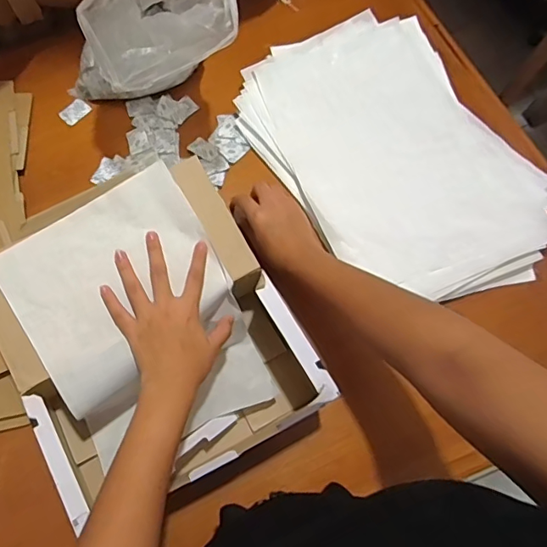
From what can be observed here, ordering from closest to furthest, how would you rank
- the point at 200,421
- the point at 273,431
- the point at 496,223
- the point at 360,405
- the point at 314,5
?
1. the point at 273,431
2. the point at 200,421
3. the point at 360,405
4. the point at 496,223
5. the point at 314,5

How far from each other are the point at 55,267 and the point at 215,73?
0.39m

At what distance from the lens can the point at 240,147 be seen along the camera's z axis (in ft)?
2.20

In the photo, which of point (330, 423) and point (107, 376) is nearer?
point (107, 376)

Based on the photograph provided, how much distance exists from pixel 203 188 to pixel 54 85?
0.35 meters

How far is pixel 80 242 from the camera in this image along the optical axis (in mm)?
476

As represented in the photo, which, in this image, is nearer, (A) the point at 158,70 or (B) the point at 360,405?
(A) the point at 158,70

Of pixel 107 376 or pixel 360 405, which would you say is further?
pixel 360 405

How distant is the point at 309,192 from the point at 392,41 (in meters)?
0.26

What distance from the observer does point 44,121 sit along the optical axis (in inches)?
25.28

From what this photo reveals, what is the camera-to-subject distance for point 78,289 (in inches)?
18.64

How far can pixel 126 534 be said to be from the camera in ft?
1.16

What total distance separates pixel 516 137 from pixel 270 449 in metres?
0.52

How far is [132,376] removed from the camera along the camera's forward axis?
47.9 centimetres

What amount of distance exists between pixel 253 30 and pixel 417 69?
0.24 m

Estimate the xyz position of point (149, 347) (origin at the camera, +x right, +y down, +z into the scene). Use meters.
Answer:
(-0.121, 0.070, 0.450)

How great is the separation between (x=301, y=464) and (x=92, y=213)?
0.36 metres

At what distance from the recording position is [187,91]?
0.69 m

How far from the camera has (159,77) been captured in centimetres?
49.2

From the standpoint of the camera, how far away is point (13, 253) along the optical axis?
1.483 ft

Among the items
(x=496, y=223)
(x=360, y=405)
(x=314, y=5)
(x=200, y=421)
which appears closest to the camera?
(x=200, y=421)

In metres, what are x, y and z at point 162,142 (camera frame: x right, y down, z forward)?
(-0.158, -0.181, 0.650)

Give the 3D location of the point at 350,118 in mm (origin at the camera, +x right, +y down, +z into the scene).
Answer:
(96, -214, 703)
